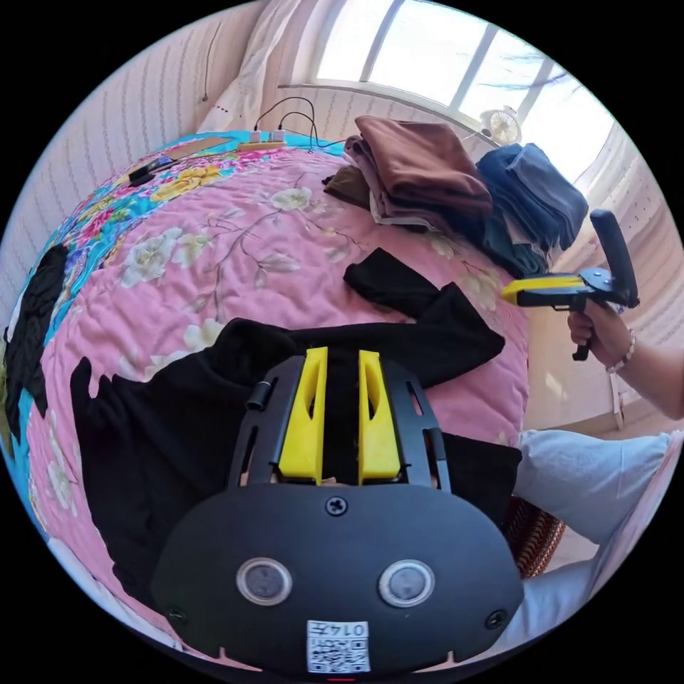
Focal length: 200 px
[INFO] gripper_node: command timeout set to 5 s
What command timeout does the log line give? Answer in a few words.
5 s
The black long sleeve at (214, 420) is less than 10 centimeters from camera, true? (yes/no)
no
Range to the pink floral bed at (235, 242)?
30.7 centimeters
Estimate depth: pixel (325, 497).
4.9 centimeters
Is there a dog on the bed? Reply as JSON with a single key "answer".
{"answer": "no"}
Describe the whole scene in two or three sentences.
A black garment is spread out on a bed with a pink floral cover, with piles of folded clothes near a bright window. A black gripper with yellow jaws is in the foreground, and a person's hand on the right holds another black and yellow gripper.
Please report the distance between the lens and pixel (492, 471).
23.8 centimeters
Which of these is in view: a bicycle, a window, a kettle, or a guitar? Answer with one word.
Window
